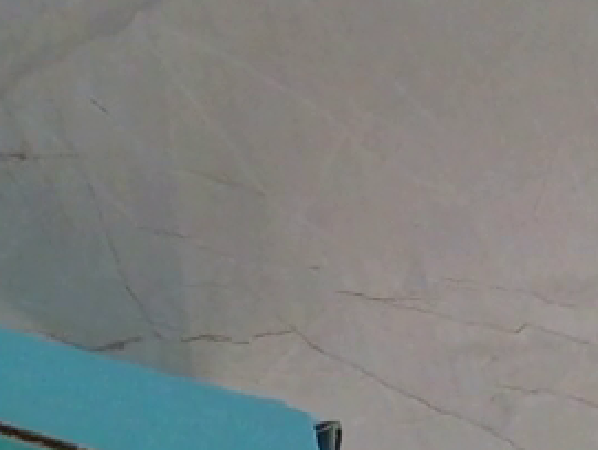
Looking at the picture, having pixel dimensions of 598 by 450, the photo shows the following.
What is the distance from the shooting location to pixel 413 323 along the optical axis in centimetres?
22.9

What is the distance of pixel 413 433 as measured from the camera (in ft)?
0.75

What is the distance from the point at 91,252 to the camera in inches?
8.72

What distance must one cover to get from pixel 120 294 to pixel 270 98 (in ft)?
0.21

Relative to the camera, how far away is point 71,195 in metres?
0.22

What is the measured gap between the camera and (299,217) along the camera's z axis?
22.6cm

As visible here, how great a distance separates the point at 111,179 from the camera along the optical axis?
22.2 centimetres

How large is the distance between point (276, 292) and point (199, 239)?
0.080 feet

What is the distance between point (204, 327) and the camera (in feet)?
0.74

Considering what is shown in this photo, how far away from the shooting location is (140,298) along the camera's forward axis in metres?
0.22

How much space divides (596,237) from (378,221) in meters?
0.06

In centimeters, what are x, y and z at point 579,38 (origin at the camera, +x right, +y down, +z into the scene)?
(7.4, -4.9, 23.1)

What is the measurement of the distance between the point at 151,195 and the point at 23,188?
33 mm

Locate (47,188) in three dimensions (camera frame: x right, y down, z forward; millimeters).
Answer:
(-64, -9, 220)

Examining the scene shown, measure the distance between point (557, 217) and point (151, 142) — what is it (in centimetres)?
10.9

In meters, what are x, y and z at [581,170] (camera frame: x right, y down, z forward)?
(0.075, -0.014, 0.232)

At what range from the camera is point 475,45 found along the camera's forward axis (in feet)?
0.75
